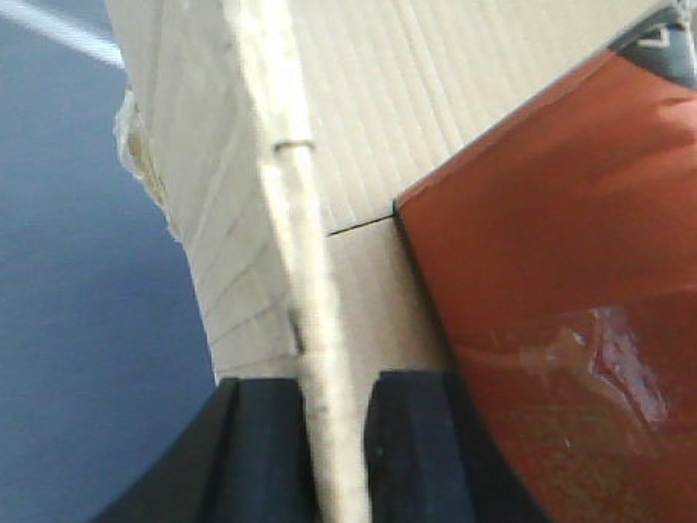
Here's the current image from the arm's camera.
Report the depth value at the open brown cardboard box at (x=466, y=58). -> 31.1 centimetres
Depth check: which is nearer the camera, the spot at pixel (x=679, y=405) or the spot at pixel (x=431, y=327)? -> the spot at pixel (x=679, y=405)
Does the spot at pixel (x=105, y=437) appear closer to the camera than the spot at pixel (x=327, y=368) in this picture? -> no
closer to camera: the spot at pixel (x=286, y=344) or the spot at pixel (x=655, y=353)? -> the spot at pixel (x=286, y=344)
